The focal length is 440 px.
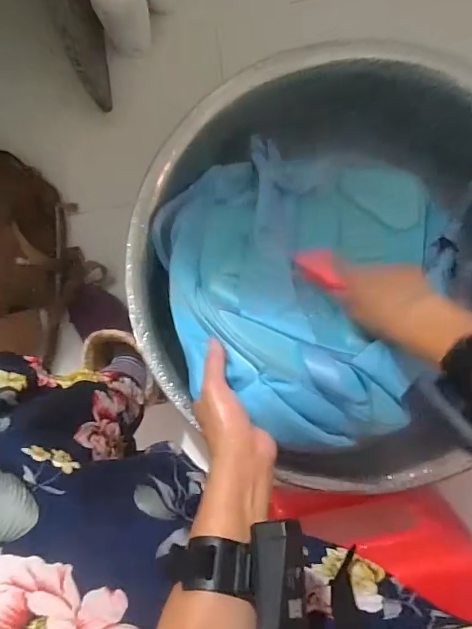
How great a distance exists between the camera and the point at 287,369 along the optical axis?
0.409 meters

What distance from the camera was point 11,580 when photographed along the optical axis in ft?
0.867

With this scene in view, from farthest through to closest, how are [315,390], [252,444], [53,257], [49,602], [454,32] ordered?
[454,32]
[53,257]
[315,390]
[252,444]
[49,602]

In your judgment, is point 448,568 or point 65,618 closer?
point 65,618

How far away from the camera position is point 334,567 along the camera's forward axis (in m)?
0.413

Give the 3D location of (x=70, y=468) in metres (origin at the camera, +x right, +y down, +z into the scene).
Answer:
(-0.126, 0.117, 0.323)

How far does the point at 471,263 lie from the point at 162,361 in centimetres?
43.8

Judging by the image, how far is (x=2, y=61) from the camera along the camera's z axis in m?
1.066

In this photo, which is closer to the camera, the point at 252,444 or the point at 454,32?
the point at 252,444

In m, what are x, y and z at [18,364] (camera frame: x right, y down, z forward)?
(-0.206, 0.048, 0.406)

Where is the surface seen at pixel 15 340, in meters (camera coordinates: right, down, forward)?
(-0.342, 0.041, 0.668)

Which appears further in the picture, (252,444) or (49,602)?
(252,444)

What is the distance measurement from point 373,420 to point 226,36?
0.682 m

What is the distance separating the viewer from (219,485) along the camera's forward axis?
0.340 m

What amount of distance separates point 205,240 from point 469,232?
36.2 centimetres

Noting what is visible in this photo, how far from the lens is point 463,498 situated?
72.3 centimetres

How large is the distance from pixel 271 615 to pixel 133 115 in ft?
2.559

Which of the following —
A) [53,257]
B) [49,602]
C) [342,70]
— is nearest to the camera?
[49,602]

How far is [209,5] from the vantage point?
2.494ft

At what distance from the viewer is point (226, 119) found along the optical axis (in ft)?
2.011

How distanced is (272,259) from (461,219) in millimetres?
278

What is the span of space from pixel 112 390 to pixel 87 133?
1.682 feet

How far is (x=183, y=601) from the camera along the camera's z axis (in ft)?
0.973
